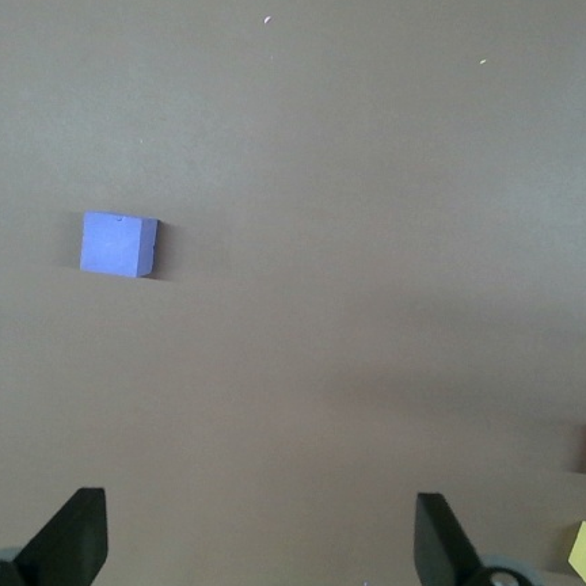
Prompt: Is the separation between the purple foam cube @ (117, 240) and the tool tip below 680 mm?
Response: yep

